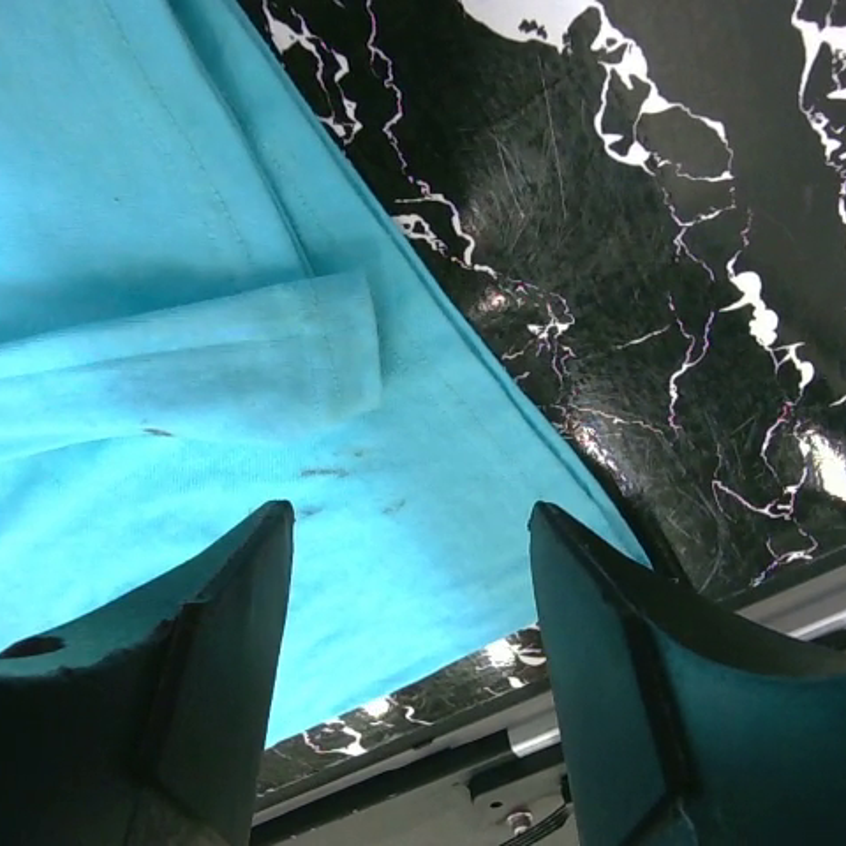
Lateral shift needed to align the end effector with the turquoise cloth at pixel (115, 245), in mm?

Just about 73 mm left.

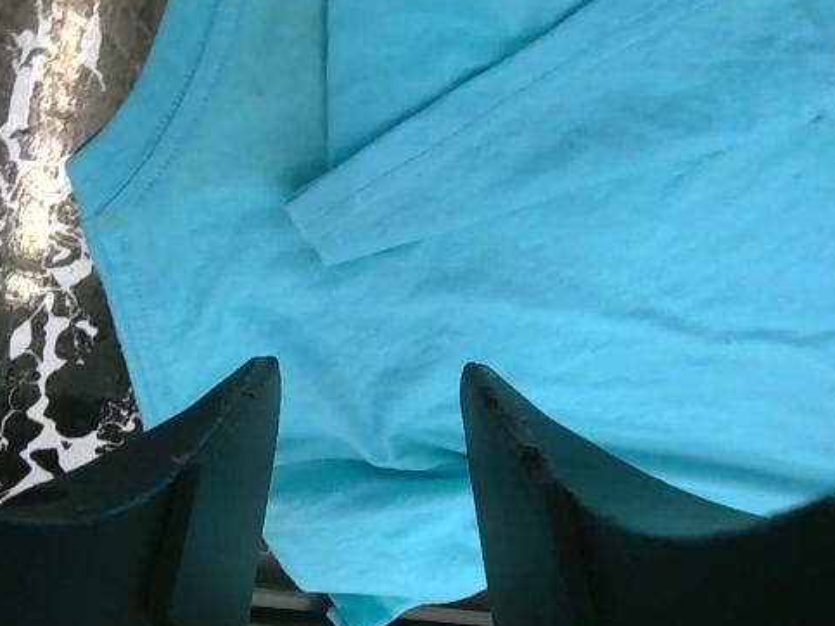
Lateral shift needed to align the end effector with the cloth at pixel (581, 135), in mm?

Just about 72 mm right.

